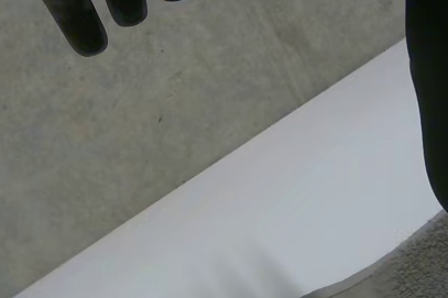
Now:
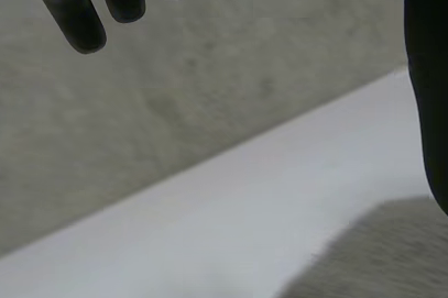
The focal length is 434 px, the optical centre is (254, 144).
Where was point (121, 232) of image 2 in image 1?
[286, 152]
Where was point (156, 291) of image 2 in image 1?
[366, 186]
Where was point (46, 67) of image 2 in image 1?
[184, 10]
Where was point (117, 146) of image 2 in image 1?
[254, 79]
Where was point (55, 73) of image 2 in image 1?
[192, 14]
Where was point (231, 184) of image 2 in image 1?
[383, 95]
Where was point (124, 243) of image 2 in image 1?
[298, 159]
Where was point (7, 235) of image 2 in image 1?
[172, 172]
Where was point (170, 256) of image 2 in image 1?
[358, 159]
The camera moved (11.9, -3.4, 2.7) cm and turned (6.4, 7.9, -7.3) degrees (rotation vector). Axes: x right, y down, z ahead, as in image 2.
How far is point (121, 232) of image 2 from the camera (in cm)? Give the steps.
Match in image 1: (286, 152)
Lens distortion: small
With the camera's turn undone = (286, 152) rotated by (-6.4, -7.9, 7.3) degrees = (222, 201)
Parallax in x = 222 - 121 = 101 px
Pixels from centre = 222 - 254 = -32 px
Depth = (focal length * move right - pixels from centre * move ahead) / parallax = (434 * 11.9 - (-32) * 2.7) / 101 = (5164.6 - (-86.4)) / 101 = 5251 / 101 = 52.0 cm
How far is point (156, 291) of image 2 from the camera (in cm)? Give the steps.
Match in image 1: (366, 186)
Lens distortion: small
With the camera's turn undone = (366, 186) rotated by (-6.4, -7.9, 7.3) degrees = (296, 244)
Parallax in x = 296 - 156 = 140 px
Pixels from centre = 296 - 254 = 42 px
Depth = (focal length * move right - pixels from centre * move ahead) / parallax = (434 * 11.9 - 42 * 2.7) / 140 = (5164.6 - 113.4) / 140 = 5051.2 / 140 = 36.1 cm
